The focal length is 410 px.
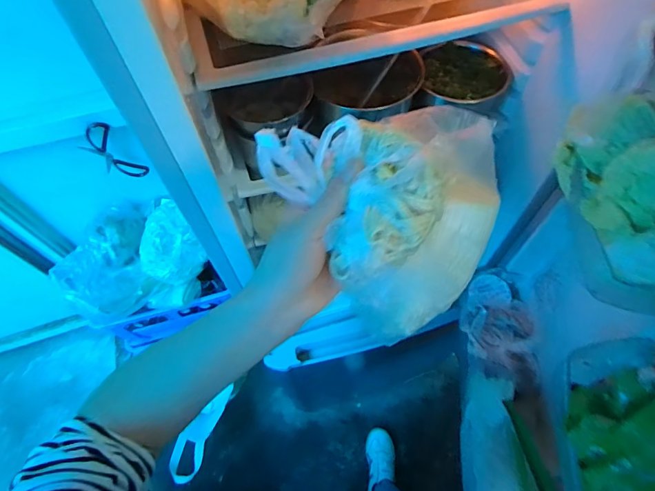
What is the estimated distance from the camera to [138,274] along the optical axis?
1072 millimetres

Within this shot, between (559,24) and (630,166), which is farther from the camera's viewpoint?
(559,24)

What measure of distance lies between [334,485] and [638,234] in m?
1.276

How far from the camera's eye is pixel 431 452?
1325 mm

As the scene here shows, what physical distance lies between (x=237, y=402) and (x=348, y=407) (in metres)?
0.364

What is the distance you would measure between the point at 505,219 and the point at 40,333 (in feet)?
5.405

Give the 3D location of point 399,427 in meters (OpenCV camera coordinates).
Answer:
(0.237, 0.601, 1.361)

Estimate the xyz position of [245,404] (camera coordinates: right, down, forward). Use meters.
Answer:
(-0.269, 0.519, 1.349)

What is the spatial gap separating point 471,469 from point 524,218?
387mm

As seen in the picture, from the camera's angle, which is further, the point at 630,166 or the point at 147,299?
the point at 147,299

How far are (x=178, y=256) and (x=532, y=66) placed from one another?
88.1 centimetres

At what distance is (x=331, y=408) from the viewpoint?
136.0 centimetres

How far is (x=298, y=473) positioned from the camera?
1.319 metres

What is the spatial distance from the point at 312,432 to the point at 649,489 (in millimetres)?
1154

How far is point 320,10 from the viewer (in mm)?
390

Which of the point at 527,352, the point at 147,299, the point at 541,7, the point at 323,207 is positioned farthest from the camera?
the point at 147,299

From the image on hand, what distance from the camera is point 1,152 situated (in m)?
0.919

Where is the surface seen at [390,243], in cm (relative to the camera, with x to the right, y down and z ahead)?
(3.7, -0.1, 24.3)

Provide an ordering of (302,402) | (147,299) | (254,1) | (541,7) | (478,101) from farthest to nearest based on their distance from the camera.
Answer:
(302,402)
(147,299)
(478,101)
(541,7)
(254,1)

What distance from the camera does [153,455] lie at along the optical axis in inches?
13.76

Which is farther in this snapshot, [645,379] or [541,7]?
[541,7]

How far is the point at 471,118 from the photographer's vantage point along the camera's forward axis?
35.1 cm

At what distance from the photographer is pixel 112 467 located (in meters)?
0.296
